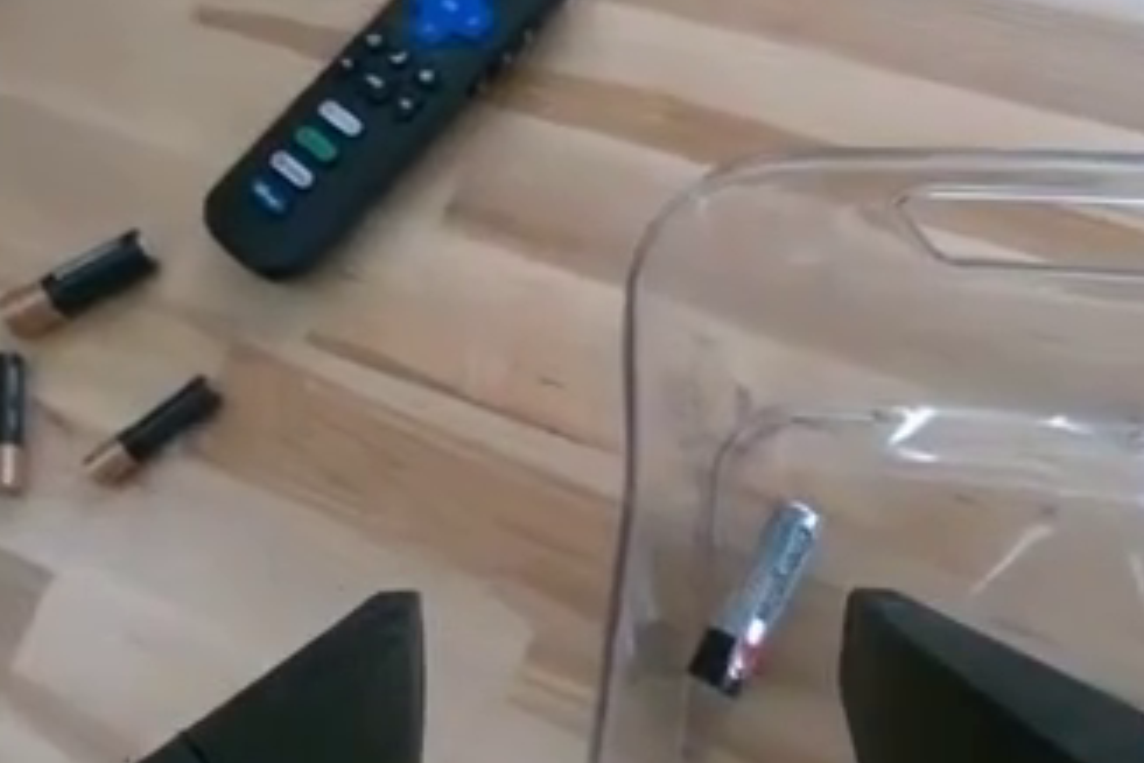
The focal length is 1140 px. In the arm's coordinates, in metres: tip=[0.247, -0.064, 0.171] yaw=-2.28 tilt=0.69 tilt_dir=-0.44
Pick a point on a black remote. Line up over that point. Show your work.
Black remote: pixel (400, 71)
Spot straight below the gripper: (742, 735)
Offset right in the picture ≈ -0.089 m
Offset up in the picture ≈ 0.187 m
Picture right, in the arm's axes = (cos(yaw), sin(yaw)) = (cos(-2.28), sin(-2.28)) = (-0.651, -0.759)
Picture up, in the arm's axes = (-sin(yaw), cos(yaw)) = (0.759, -0.651)
Move = offset right × picture right + offset up × picture up = -0.089 × (-0.651, -0.759) + 0.187 × (0.759, -0.651) = (0.200, -0.054) m
Target = tip + move = (0.247, -0.064) + (0.200, -0.054) = (0.447, -0.118) m
Length of the move = √(0.200² + (-0.054)²) = 0.207 m
Lined up before the move (within 0.02 m)? 0.207 ≥ 0.02, so no
